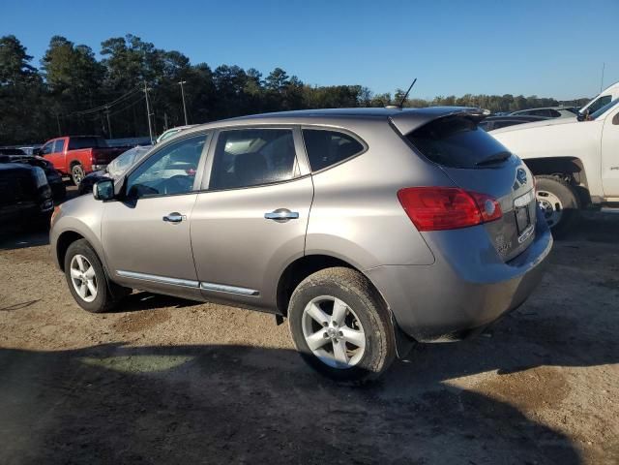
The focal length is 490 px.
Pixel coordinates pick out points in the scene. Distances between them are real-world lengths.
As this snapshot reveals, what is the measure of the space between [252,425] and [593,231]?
6195 millimetres

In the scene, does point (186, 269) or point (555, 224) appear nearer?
point (186, 269)

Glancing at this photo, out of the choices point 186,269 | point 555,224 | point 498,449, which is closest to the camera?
point 498,449

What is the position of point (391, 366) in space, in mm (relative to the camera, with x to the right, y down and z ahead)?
(582, 954, 3490)

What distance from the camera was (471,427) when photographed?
274cm

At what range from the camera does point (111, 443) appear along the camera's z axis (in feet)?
9.07

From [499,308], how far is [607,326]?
1653mm

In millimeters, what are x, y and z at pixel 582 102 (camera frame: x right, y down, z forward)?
(9411, -4481, 16875)

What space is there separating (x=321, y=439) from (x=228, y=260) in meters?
1.43

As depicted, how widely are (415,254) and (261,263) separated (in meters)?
1.12

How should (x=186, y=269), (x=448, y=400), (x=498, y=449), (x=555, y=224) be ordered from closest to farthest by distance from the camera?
(x=498, y=449)
(x=448, y=400)
(x=186, y=269)
(x=555, y=224)

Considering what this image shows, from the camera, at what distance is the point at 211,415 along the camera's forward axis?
3.00 metres

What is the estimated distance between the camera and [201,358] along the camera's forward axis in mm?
3779

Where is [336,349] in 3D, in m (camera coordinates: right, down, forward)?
(0.17, 0.76, 3.20)

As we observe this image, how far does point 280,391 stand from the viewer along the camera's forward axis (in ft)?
10.6

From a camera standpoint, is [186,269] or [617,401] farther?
[186,269]

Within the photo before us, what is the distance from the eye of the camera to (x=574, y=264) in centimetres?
543

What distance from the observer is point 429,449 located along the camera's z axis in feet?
8.47

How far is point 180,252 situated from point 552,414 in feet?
9.11

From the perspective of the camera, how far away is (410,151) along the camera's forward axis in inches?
117

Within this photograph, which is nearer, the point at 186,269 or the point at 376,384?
the point at 376,384

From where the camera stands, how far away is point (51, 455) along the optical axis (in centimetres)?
267

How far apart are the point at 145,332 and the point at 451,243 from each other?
2.86 m
